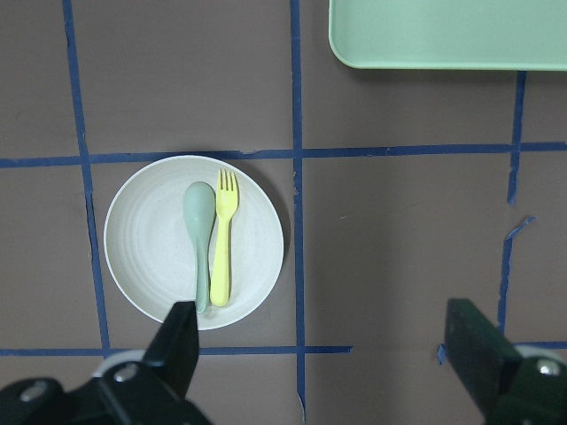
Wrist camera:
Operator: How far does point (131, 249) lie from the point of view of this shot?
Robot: Point (131, 249) sits about 47.7 centimeters away.
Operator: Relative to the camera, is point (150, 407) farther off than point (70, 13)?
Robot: no
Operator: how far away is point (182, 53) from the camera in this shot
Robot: Roughly 44.1 centimeters.
